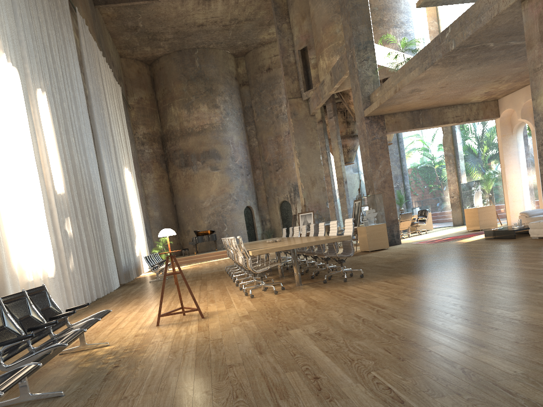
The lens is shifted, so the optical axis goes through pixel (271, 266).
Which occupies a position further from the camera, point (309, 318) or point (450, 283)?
point (450, 283)

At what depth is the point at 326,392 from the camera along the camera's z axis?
287 centimetres

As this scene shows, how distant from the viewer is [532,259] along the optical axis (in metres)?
6.94

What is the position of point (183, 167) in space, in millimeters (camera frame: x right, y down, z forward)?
(-5022, -5650, 26505)

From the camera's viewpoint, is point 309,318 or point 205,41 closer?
point 309,318

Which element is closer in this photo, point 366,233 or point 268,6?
point 366,233

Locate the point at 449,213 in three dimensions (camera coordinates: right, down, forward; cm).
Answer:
(1350, -404, 3536)

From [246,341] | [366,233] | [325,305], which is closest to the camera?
[246,341]

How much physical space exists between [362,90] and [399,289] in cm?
917

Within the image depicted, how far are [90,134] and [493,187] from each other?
29.3 metres

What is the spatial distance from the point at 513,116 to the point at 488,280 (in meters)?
10.6

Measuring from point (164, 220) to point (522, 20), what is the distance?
2166 cm

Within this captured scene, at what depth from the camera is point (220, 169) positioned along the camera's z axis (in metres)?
26.3

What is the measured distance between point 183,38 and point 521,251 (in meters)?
21.9

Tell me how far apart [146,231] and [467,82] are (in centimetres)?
1685

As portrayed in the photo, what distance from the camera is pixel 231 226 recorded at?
87.3ft

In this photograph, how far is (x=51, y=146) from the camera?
9.15 metres

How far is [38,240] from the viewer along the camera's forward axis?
7568 millimetres

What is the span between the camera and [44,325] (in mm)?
4189

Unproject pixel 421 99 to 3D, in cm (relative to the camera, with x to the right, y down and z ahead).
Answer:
(403, -448, 1252)

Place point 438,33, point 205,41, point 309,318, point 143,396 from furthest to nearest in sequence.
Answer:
point 205,41, point 438,33, point 309,318, point 143,396

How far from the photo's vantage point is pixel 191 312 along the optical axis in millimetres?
6992

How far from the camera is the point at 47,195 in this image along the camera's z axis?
28.3ft
